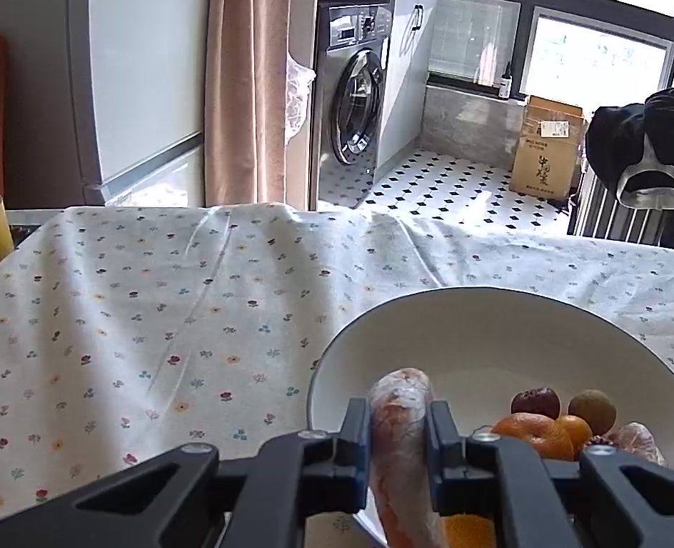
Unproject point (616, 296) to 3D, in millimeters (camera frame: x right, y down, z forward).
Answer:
(228, 18, 393)

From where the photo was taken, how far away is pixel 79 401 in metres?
0.27

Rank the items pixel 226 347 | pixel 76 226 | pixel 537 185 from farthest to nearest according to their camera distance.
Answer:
pixel 537 185
pixel 76 226
pixel 226 347

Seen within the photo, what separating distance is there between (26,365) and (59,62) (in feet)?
2.32

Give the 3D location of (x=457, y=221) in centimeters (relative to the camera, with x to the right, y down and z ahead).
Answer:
(48.3, -21.5, 210.6)

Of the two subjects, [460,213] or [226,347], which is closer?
[226,347]

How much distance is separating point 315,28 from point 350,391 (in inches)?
55.31

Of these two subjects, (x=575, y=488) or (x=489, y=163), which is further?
(x=489, y=163)

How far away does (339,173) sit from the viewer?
1893 mm

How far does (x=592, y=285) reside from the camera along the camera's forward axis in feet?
1.33

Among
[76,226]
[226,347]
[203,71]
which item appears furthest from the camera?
[203,71]

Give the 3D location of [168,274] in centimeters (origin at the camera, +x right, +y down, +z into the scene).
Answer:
(-12.7, 0.0, 38.6)

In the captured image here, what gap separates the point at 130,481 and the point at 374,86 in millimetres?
2004

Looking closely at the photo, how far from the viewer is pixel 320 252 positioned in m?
0.40

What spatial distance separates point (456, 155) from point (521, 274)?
2.50m

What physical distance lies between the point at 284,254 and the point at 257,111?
2.848 ft

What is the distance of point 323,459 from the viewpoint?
4.03 inches

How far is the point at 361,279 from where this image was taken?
39.5 centimetres

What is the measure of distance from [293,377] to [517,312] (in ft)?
0.46

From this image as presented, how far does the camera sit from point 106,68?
2.670ft

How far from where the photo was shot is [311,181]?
1710 millimetres

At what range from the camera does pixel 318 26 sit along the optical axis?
1435mm

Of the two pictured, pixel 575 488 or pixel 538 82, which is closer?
pixel 575 488
